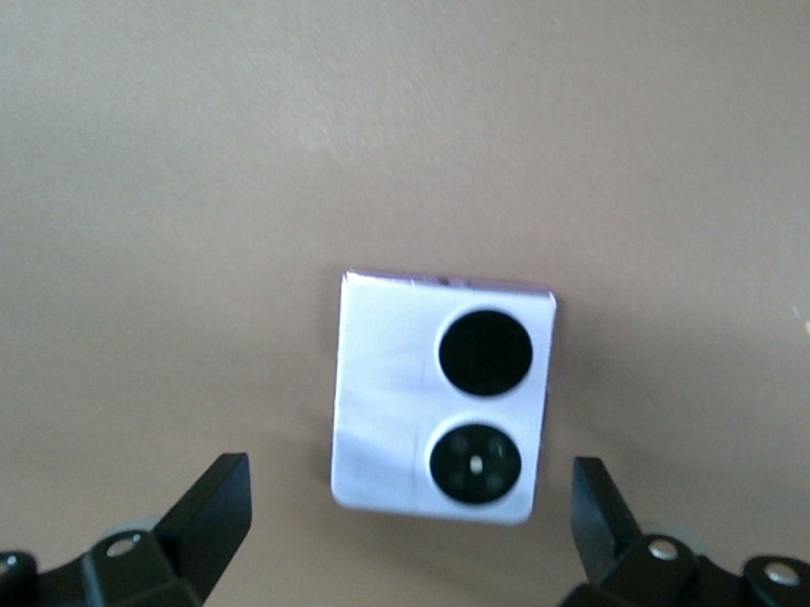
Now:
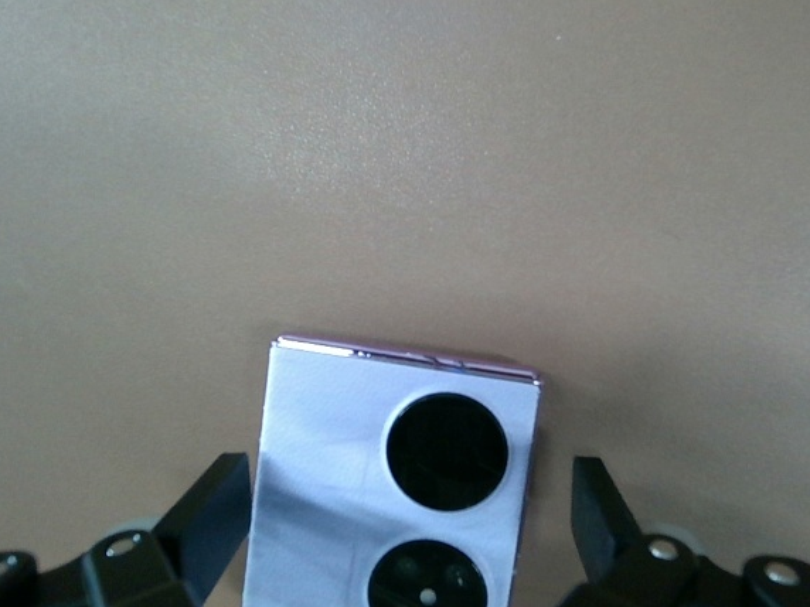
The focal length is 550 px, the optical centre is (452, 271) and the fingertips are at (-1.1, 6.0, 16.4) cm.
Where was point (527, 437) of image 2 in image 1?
[547, 341]
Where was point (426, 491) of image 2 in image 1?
[472, 384]
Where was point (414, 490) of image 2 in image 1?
[461, 382]
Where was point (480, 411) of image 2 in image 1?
[509, 321]
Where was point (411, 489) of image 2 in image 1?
[459, 381]
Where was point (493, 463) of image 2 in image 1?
[523, 359]
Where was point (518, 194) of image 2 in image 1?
[530, 151]
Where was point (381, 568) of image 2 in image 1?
[439, 445]
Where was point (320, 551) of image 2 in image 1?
[391, 436]
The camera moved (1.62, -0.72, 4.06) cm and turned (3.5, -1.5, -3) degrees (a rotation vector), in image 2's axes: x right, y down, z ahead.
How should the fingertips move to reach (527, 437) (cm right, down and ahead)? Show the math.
Same point in image 1: (547, 341)
Lens distortion: small
Without the rotation = (547, 341) rotated by (-3.5, 1.5, 3) degrees = (558, 381)
Parallax in y = 381 − 437 = -56 px
Pixels from centre = 381 − 271 = 110 px
Depth = (focal length × move down − pixels from centre × move ahead) ÷ parallax = (550 × (-0.72) − 110 × 4.06) ÷ (-56) = (-396 − 446.6) ÷ (-56) = -842.6 ÷ (-56) = 15.0 cm
Right of the camera = (x − centre x) × depth ÷ focal length = (527 − 452) × 15.0 ÷ 550 = 2.0 cm
Down from the camera = (y − centre y) × depth ÷ focal length = (437 − 271) × 15.0 ÷ 550 = 4.5 cm
From the fingertips = (right, down, depth) − fingertips = (2.0, 4.5, 15.0) − (-1.1, 6.0, 16.4) = (3.1, -1.5, -1.4) cm
If I closed now, would that point be between the fingertips? maybe
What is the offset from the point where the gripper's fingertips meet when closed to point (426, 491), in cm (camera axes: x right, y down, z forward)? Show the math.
Same point in image 1: (472, 384)
Lens distortion: small
Without the rotation = (472, 384) rotated by (-3.5, 1.5, 3) degrees = (480, 421)
Parallax in y = 421 − 491 = -70 px
Pixels from centre = 421 − 271 = 150 px
Depth = (focal length × move down − pixels from centre × move ahead) ÷ parallax = (550 × (-0.72) − 150 × 4.06) ÷ (-70) = (-396 − 609) ÷ (-70) = -1005 ÷ (-70) = 14.4 cm
Right of the camera = (x − centre x) × depth ÷ focal length = (426 − 452) × 14.4 ÷ 550 = -0.7 cm
Down from the camera = (y − centre y) × depth ÷ focal length = (491 − 271) × 14.4 ÷ 550 = 5.8 cm
From the fingertips = (right, down, depth) − fingertips = (-0.7, 5.8, 14.4) − (-1.1, 6.0, 16.4) = (0.4, -0.2, -2.0) cm
If I closed now, would that point be between the fingertips? yes
